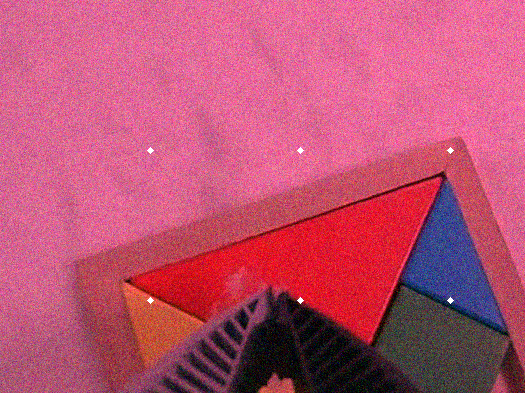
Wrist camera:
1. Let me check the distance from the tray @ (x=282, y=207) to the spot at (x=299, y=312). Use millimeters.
40
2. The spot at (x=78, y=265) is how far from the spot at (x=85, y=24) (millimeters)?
74
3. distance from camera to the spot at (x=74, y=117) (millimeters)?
161
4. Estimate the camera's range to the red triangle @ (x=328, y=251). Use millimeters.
144
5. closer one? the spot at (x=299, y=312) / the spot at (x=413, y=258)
spot at (x=299, y=312)
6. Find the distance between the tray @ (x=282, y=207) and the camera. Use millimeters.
147
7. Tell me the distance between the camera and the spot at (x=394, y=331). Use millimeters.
139
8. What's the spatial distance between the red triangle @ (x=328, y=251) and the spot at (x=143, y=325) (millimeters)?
52
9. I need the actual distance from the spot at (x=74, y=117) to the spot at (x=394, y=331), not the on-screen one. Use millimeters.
111
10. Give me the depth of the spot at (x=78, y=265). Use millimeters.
143
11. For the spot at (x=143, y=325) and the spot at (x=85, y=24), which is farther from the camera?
spot at (x=85, y=24)
